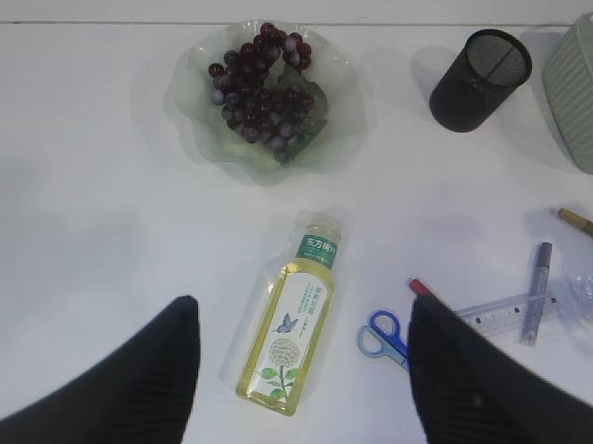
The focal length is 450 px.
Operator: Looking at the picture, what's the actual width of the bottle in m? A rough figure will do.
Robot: 0.06m.
